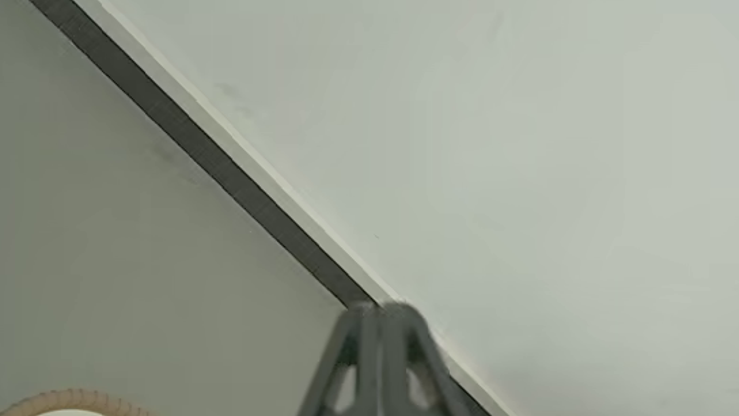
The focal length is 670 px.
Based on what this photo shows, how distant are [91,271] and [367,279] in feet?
1.143

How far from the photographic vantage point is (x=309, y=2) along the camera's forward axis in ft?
2.257

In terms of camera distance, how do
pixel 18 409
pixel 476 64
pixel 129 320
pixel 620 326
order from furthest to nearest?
pixel 620 326 → pixel 476 64 → pixel 129 320 → pixel 18 409

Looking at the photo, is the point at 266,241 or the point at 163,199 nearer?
the point at 163,199

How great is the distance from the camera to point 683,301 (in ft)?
2.598

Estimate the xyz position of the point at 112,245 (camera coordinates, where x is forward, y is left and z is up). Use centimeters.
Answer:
(65.0, 25.4, -3.7)

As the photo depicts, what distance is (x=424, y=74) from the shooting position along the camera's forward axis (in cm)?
70.6

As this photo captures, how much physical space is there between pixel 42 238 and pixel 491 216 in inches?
18.71

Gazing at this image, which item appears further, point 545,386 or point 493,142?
point 545,386

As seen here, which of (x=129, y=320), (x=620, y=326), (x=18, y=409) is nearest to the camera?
(x=18, y=409)

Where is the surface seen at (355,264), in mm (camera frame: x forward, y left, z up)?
(839, 18, -72)

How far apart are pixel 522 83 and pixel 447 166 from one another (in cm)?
12.3

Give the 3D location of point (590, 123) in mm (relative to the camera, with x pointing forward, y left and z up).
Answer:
(701, -229, 87)

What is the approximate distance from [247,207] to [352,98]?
199 millimetres

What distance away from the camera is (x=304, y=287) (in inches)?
33.31

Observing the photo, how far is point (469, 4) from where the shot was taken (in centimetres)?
66.3

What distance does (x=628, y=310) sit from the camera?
81.5 centimetres

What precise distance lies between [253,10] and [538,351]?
551 millimetres

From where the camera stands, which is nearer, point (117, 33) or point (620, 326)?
point (117, 33)

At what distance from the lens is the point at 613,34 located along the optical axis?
0.653 meters

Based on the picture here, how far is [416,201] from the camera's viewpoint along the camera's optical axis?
0.786 metres

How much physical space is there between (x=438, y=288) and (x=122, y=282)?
1.282 ft

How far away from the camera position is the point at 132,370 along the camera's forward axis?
1.946 ft
